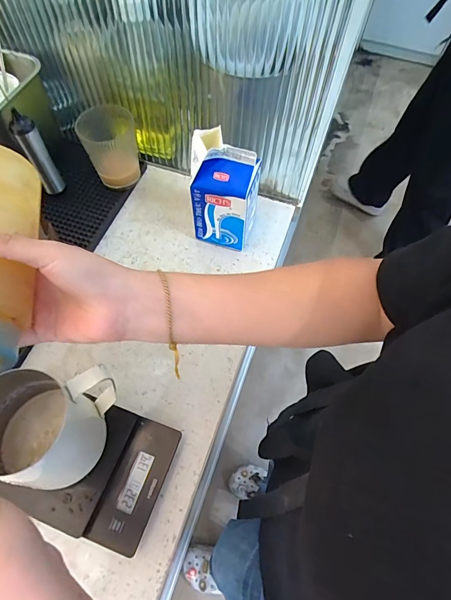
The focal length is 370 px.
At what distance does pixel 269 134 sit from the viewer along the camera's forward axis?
1.697ft

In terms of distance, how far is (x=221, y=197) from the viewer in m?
0.45

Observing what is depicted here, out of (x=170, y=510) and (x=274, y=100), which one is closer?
(x=170, y=510)

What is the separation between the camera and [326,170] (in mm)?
1534

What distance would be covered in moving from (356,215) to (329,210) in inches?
4.21

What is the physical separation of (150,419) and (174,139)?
16.15 inches

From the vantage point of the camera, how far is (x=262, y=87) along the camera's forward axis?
447 millimetres

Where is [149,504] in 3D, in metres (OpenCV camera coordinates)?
(-0.076, 0.203, 0.367)

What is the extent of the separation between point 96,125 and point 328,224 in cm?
112.4

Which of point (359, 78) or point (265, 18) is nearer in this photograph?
point (265, 18)

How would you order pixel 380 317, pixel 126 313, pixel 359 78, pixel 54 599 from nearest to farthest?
pixel 54 599, pixel 126 313, pixel 380 317, pixel 359 78

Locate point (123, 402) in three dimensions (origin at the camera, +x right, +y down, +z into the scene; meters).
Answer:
(-0.118, 0.118, 0.424)

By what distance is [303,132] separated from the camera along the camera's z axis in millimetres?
595

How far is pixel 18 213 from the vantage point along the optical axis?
26.8 centimetres

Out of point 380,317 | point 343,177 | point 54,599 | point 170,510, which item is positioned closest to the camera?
point 54,599

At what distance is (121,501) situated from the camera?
0.37m

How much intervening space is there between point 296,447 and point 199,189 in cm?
31.0

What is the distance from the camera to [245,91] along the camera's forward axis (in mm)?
451

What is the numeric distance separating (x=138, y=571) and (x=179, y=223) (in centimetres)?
41.9

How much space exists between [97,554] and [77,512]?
0.05 metres

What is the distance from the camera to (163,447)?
39.2 centimetres

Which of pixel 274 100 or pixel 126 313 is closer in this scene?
pixel 126 313

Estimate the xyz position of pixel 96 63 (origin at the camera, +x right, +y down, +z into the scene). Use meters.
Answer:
(-0.171, -0.315, 0.491)
